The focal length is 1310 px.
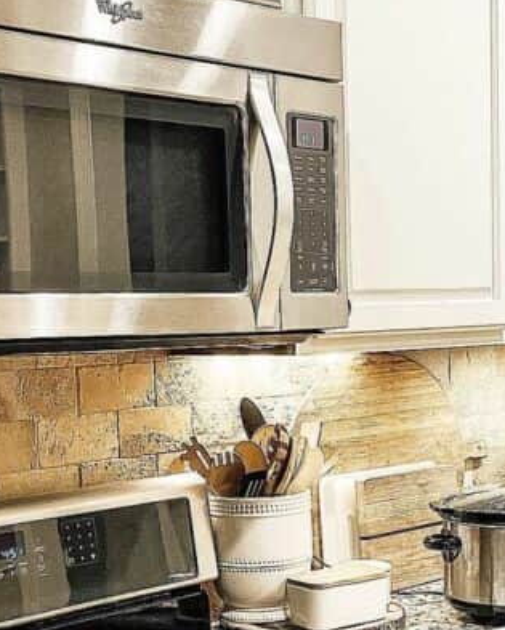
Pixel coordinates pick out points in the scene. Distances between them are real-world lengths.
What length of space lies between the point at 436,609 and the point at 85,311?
97 cm

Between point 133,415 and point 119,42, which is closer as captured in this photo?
point 119,42

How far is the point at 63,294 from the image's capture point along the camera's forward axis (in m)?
1.57

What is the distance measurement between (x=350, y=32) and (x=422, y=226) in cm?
33

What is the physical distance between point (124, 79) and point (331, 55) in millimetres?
371

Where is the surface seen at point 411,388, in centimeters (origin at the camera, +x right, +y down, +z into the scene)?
(30, 14, 249)

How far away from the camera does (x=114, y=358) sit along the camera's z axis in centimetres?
204

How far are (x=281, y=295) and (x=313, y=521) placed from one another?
627 mm

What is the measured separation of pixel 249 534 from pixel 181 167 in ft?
2.03

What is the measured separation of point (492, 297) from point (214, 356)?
508mm

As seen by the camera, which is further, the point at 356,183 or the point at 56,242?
the point at 356,183

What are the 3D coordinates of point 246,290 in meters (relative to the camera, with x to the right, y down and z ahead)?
(-0.01, -0.03, 1.76)

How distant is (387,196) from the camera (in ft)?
6.82

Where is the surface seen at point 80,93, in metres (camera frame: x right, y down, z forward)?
(-0.20, -0.26, 1.60)

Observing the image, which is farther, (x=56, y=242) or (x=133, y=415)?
(x=133, y=415)

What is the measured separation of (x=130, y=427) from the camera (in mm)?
2058

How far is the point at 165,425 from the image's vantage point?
2.11 meters

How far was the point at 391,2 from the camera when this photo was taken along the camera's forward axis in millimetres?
2092

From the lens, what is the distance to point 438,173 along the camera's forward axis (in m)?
2.17

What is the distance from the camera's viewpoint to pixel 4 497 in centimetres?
189

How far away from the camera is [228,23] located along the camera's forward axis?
1.75 metres
